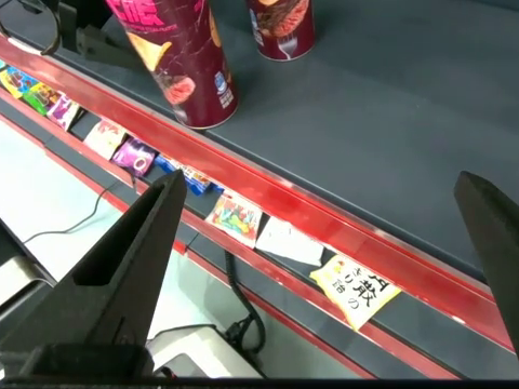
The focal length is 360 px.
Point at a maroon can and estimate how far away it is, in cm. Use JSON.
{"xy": [171, 31], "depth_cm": 23.9}
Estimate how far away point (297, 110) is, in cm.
33.4
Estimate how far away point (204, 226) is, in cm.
77.4
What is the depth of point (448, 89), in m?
0.33
